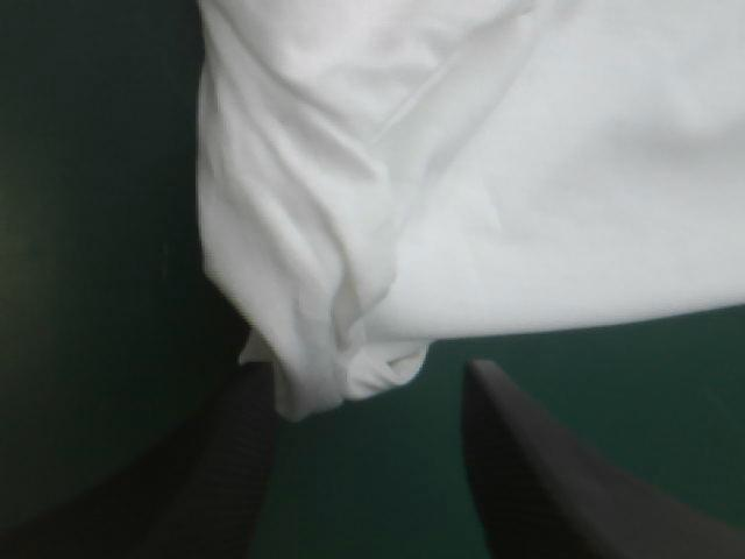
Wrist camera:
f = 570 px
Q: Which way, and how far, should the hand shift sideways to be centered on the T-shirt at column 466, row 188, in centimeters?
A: The lateral shift required before the jaws line up with the T-shirt at column 466, row 188 is 2.5 cm right.
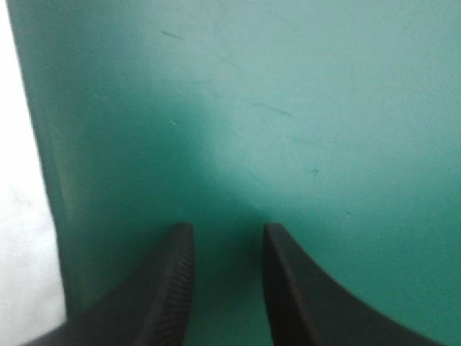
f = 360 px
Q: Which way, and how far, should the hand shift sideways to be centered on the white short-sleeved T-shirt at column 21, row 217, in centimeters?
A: The lateral shift required before the jaws line up with the white short-sleeved T-shirt at column 21, row 217 is 6.7 cm left.
